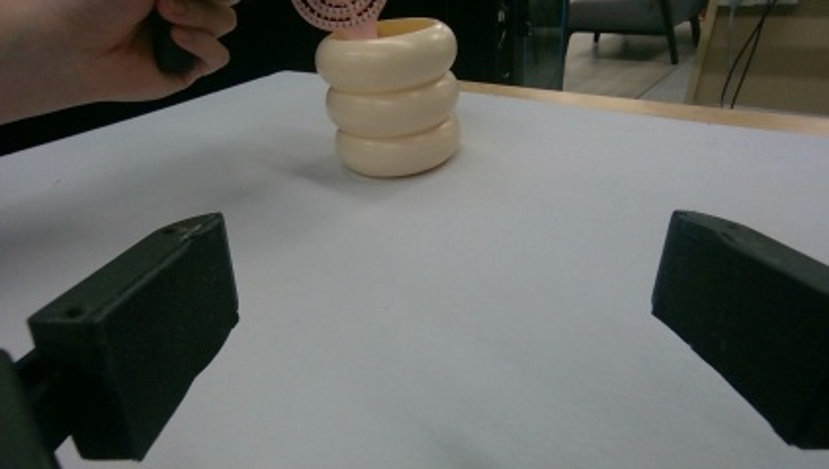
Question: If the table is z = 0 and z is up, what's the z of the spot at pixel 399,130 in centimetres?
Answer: 4cm

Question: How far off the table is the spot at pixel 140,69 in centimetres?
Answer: 10cm

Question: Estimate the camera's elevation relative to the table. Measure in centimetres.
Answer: 15cm

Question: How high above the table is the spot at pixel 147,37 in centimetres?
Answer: 12cm

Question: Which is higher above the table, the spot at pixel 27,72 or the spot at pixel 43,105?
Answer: The spot at pixel 27,72

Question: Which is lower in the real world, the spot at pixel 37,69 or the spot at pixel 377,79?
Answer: The spot at pixel 377,79

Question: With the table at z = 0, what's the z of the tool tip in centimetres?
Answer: 8cm

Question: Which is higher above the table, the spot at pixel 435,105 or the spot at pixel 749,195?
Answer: The spot at pixel 435,105

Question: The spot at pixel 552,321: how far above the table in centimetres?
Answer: 0cm

